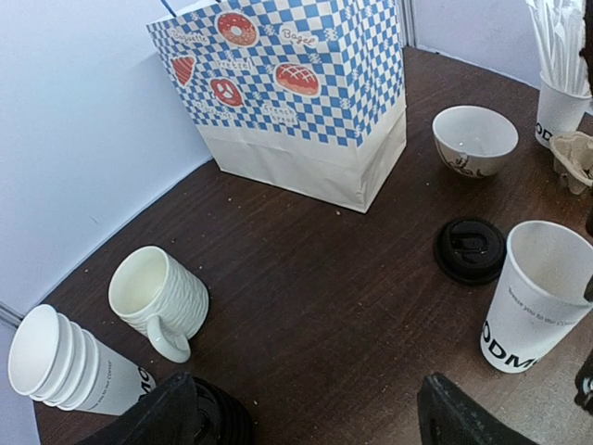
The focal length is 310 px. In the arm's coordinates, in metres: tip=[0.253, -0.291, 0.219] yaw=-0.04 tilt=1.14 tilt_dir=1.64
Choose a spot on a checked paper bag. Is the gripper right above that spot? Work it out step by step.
Checked paper bag: pixel (296, 93)
Where the gripper would land: (359, 428)
Offset right in the image ≈ -0.018 m
Offset up in the image ≈ 0.285 m
Image right, in the arm's axes = (cos(yaw), sin(yaw)) = (cos(-0.04), sin(-0.04)) = (0.999, -0.040)
Image up, in the arm's axes = (-sin(yaw), cos(yaw)) = (0.040, 0.999)
Move = offset right × image right + offset up × image up = -0.018 × (0.999, -0.040) + 0.285 × (0.040, 0.999) = (-0.007, 0.285) m
New position = tip + move = (0.253, -0.291) + (-0.007, 0.285) = (0.246, -0.006) m
Distance to move = √((-0.007)² + 0.285²) = 0.285 m
Lined up (within 0.02 m)? 0.285 ≥ 0.02, so no
